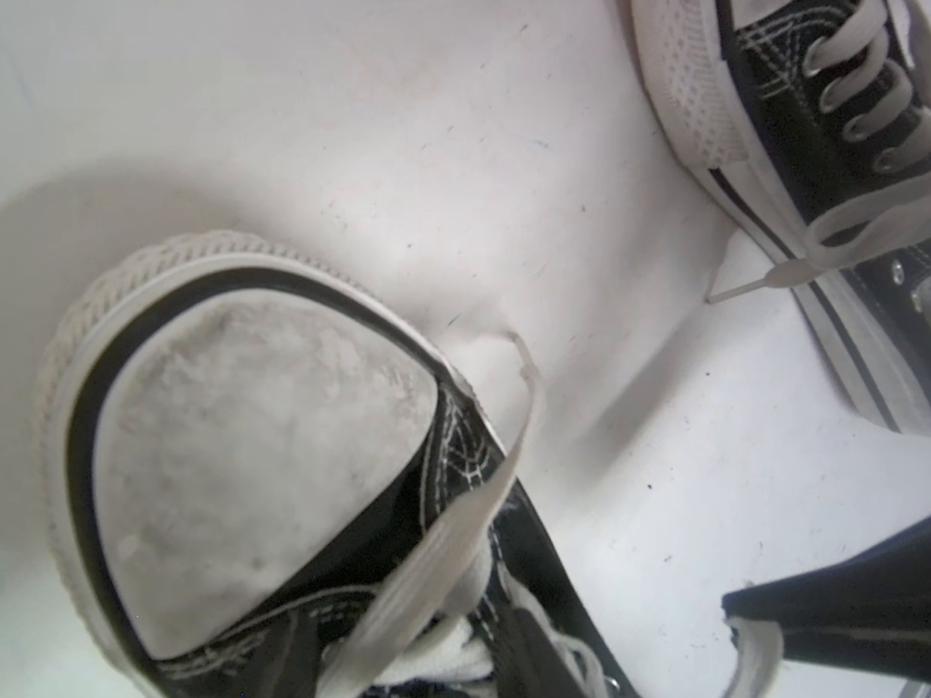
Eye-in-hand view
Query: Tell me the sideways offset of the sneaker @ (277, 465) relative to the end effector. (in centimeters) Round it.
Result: Left 2 cm.
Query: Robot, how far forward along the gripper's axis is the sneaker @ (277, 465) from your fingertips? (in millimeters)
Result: 7 mm.
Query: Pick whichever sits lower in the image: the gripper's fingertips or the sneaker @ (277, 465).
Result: The gripper's fingertips.
